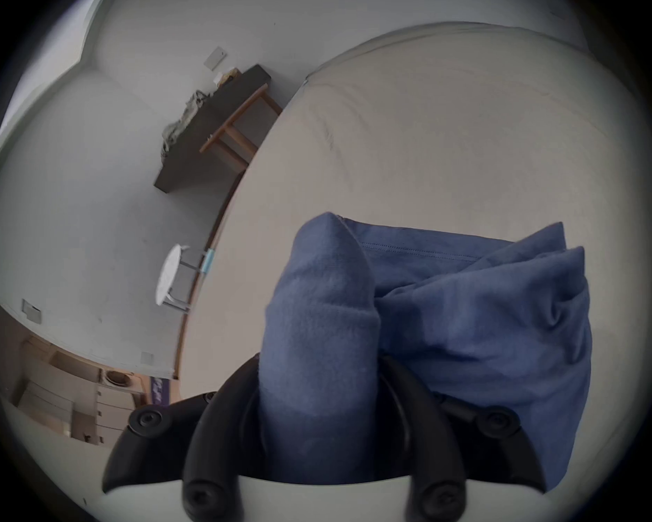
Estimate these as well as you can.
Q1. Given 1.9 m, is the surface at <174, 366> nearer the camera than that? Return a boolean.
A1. true

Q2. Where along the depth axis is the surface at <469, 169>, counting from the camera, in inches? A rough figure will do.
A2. Roughly 6 in.

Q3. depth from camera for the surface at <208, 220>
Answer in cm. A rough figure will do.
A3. Depth: 147 cm.

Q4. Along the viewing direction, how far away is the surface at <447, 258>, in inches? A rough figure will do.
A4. Looks like 5 in.

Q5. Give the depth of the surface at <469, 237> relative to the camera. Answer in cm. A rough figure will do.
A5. 12 cm, roughly.

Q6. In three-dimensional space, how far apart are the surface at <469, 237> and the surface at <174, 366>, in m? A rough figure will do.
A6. 1.78 m

